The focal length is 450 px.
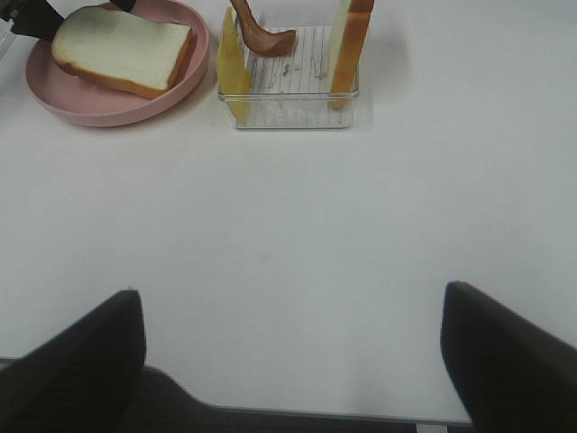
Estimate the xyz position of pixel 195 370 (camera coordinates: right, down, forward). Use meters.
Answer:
(-0.066, 0.122, 0.323)

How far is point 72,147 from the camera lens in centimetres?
45.9

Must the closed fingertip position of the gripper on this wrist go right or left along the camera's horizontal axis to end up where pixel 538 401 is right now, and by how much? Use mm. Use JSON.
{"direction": "right", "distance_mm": 44}

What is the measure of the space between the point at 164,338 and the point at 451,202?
0.256 meters

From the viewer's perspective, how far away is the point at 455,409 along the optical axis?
295 millimetres

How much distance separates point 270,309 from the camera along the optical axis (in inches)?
13.52

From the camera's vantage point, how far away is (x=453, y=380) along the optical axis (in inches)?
4.52

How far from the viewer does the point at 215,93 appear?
491mm

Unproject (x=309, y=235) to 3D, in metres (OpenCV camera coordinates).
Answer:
(0.018, 0.031, 0.378)

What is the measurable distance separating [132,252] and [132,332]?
288 millimetres

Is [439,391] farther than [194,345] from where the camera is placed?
No

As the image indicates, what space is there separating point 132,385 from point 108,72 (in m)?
0.425

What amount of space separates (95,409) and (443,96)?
44.0 centimetres

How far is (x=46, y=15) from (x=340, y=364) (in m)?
0.447

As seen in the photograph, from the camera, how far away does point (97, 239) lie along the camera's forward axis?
0.393 m

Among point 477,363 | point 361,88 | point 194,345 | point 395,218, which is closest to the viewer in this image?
point 477,363

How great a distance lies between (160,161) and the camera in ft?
1.442

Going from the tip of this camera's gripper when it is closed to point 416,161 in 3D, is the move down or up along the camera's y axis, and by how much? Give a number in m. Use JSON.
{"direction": "up", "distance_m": 0.066}

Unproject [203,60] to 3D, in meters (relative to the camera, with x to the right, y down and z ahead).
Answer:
(-0.091, -0.148, 0.484)

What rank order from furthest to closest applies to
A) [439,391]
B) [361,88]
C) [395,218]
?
[361,88], [395,218], [439,391]

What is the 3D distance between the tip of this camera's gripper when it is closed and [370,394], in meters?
0.216

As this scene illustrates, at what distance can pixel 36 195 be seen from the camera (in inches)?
16.81

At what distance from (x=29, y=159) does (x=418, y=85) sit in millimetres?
402

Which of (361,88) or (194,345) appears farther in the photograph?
(361,88)

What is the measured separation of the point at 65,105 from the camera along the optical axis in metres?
0.481

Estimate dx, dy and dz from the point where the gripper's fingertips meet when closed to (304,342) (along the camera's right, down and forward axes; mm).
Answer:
(11, 72, 207)

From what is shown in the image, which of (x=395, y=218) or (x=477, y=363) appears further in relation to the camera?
(x=395, y=218)
